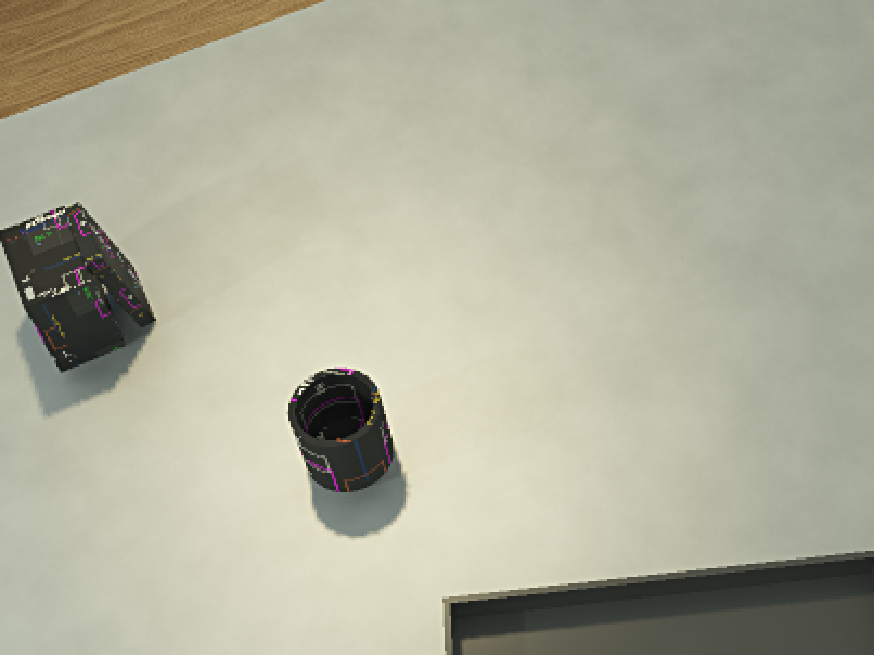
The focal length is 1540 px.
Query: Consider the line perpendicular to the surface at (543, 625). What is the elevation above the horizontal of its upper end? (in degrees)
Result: ~90 degrees.
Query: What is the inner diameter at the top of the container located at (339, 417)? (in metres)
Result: ~0.048 metres.
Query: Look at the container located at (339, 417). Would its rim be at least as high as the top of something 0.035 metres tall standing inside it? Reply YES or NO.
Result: YES.
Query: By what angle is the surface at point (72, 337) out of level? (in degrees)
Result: ~90 degrees.
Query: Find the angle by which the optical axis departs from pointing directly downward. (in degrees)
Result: ~37 degrees.
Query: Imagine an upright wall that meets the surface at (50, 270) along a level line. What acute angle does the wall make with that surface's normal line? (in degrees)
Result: ~0 degrees.
